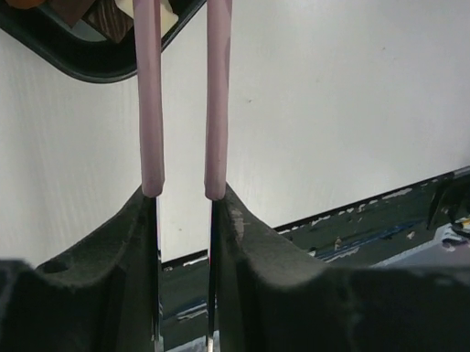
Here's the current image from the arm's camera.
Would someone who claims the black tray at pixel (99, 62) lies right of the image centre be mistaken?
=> yes
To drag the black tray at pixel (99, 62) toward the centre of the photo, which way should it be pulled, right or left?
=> right
